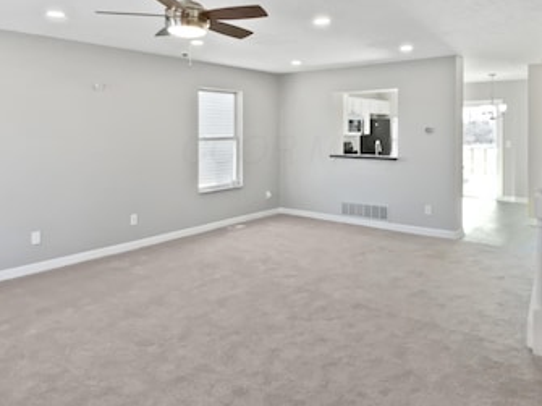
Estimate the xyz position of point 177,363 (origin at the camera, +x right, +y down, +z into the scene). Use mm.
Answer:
(-580, 978, 2976)

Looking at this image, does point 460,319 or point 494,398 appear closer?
point 494,398

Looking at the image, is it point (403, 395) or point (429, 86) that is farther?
point (429, 86)

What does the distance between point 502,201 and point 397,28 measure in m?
5.96

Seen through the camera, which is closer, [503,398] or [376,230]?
[503,398]

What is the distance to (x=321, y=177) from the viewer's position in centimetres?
730

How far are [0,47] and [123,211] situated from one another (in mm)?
2194

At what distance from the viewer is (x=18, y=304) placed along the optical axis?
3971mm

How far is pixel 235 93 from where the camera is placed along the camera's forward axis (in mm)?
6783

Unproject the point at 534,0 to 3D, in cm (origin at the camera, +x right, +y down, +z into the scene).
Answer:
(201, -154, 317)

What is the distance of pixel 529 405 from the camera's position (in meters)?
2.46

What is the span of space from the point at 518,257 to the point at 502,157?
4.48m

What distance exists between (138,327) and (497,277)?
3.35 m

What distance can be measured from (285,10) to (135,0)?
117cm

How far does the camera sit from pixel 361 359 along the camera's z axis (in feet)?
9.74

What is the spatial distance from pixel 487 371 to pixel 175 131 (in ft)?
14.9

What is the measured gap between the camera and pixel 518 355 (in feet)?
9.72

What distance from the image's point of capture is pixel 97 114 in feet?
16.8

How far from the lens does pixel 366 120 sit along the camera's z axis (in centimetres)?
750

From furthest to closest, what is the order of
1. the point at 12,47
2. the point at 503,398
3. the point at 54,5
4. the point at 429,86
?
the point at 429,86
the point at 12,47
the point at 54,5
the point at 503,398

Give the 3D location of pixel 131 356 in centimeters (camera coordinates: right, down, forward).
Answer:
(-89, 97, 307)

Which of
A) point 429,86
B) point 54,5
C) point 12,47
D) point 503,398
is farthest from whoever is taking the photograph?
point 429,86

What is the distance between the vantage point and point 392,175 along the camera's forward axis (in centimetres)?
652
